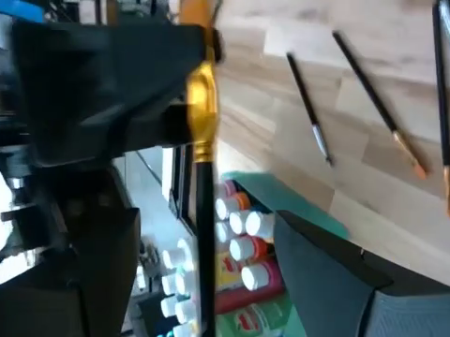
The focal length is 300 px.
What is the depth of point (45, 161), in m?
0.126
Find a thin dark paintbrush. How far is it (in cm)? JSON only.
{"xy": [317, 129], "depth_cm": 36.8}
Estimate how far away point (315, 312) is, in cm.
7.9
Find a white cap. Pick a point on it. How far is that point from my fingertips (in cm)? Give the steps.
Where the fingertips would meet: pixel (214, 224), depth ~ 11.0 cm
White cap: pixel (254, 272), depth ~ 36.0 cm
Ahead = object depth - fingertip depth = 36.0 - 11.0 = 25.0 cm
Right of the fingertips ~ 7.0 cm
Down from the fingertips ~ 10.2 cm
Total distance = sqrt(ahead**2 + right**2 + down**2) = sqrt(25.0**2 + 7.0**2 + 10.2**2) = 27.9 cm
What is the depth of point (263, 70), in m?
0.446
